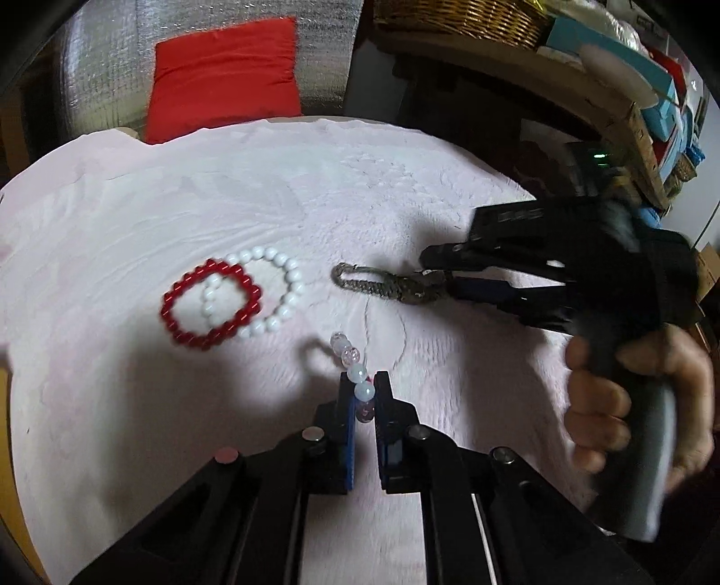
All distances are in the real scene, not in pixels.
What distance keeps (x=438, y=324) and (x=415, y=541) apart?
13.5 cm

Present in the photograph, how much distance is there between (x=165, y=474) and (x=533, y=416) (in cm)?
22.2

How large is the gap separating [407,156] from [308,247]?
10.04 inches

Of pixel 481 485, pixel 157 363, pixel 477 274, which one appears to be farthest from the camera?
pixel 477 274

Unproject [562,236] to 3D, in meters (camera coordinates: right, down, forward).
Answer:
(0.090, -0.032, 0.095)

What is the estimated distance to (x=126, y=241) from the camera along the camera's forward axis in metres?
0.180

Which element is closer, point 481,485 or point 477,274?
point 481,485

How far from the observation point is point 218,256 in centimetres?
18.2

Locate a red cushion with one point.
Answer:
(224, 76)

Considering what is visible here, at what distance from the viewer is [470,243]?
148mm

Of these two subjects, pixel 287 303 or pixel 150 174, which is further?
pixel 150 174

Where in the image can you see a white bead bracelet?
(274, 288)

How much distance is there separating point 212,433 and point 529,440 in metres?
0.186

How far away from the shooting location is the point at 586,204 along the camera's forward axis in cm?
8.3

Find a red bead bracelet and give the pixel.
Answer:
(209, 306)

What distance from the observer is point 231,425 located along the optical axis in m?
0.120

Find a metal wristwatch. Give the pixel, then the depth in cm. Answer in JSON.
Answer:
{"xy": [391, 285], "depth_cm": 19.3}

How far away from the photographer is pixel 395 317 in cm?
17.8

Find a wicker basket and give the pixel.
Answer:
(455, 17)

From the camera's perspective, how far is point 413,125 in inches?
33.44

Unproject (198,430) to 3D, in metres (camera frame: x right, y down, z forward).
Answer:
(-0.082, 0.062, 0.114)

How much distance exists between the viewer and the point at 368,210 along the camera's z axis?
246 millimetres
